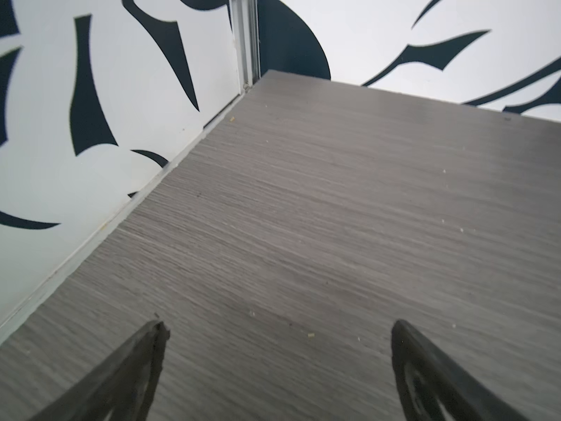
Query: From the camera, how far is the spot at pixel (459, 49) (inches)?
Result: 13.1 inches
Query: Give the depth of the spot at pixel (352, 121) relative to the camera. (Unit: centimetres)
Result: 32.0 centimetres
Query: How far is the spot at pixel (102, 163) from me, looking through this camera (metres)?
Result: 0.251 metres
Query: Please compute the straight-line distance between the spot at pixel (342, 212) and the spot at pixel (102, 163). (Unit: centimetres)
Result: 26.0 centimetres
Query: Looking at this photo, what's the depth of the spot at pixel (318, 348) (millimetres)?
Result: 153 millimetres
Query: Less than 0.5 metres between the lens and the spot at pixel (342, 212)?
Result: yep
